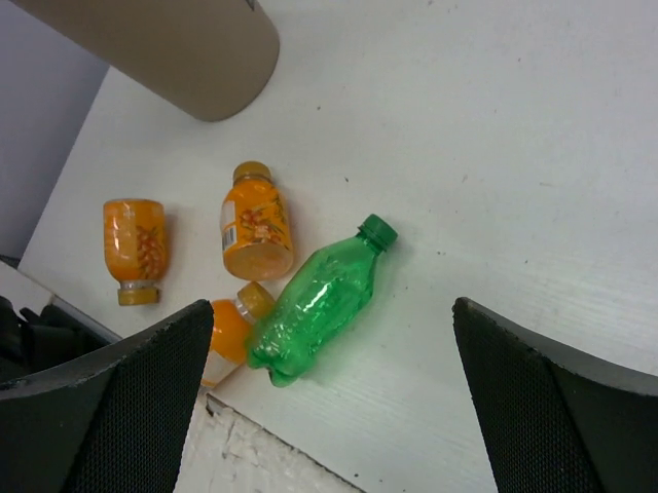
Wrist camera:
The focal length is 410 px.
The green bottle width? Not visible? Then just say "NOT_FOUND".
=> 5.9 cm.
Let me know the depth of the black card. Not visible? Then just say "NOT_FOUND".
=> NOT_FOUND
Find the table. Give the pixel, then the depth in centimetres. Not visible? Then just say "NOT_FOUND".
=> (514, 154), 32.8 cm
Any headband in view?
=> No.
